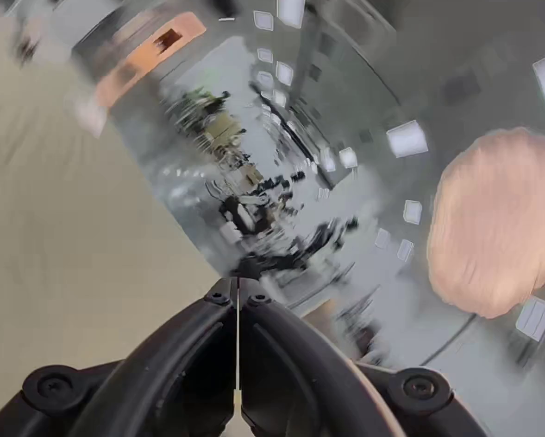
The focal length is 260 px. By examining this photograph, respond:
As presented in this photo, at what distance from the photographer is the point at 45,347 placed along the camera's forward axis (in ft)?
0.95

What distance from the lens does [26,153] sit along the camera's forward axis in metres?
0.32

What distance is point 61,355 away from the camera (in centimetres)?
31.9

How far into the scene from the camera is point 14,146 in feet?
0.94

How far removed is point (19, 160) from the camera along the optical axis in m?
0.30
